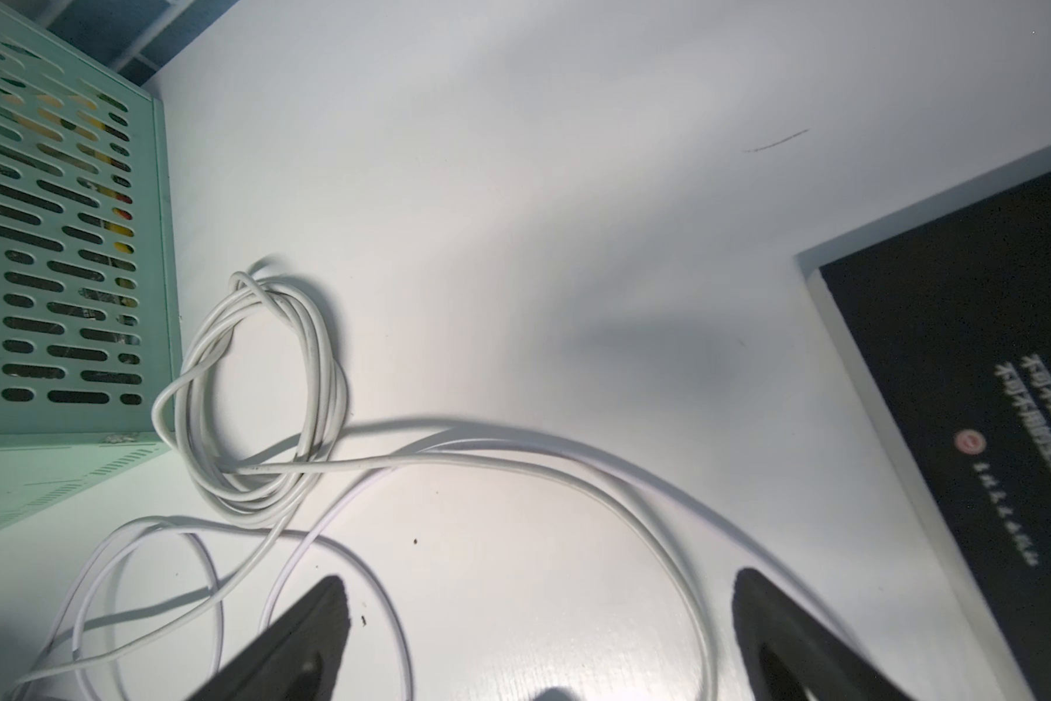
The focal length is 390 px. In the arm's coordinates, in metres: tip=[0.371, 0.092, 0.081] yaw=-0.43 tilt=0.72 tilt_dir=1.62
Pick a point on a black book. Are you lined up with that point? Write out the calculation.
Black book: at (955, 307)
Going straight down, the gripper lands at: (597, 525)
Error right in the image: about 0.114 m
Error up in the image: about 0.072 m
Image right, in the arm's axes = (cos(yaw), sin(yaw)) = (cos(-0.43), sin(-0.43)) = (0.909, -0.417)
Image up, in the arm's axes = (-sin(yaw), cos(yaw)) = (0.417, 0.909)
Move = error right * image right + error up * image up = 0.114 * (0.909, -0.417) + 0.072 * (0.417, 0.909) = (0.134, 0.018) m
New position = tip + move = (0.371, 0.092) + (0.134, 0.018) = (0.505, 0.110) m
Distance to move = sqrt(0.134^2 + 0.018^2) = 0.135 m
Lined up (within 0.02 m)? 0.135 >= 0.02, so no
